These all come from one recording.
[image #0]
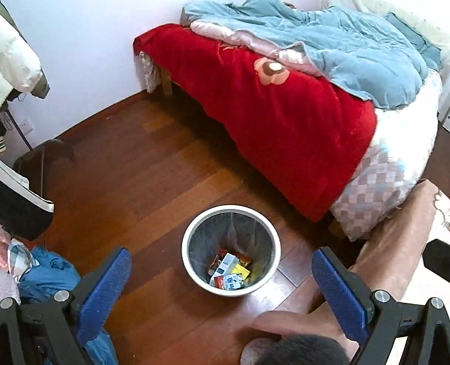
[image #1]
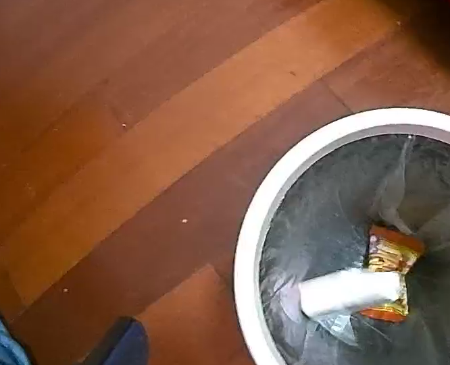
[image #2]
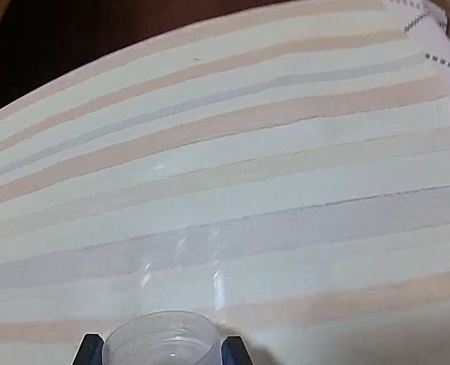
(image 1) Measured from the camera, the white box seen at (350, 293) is 447 millimetres away.
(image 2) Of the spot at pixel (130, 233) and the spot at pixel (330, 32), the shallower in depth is the spot at pixel (130, 233).
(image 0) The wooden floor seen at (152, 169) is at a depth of 1064 millimetres.
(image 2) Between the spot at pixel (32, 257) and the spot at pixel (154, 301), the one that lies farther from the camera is the spot at pixel (32, 257).
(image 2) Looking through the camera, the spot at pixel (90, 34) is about 1029 millimetres away.
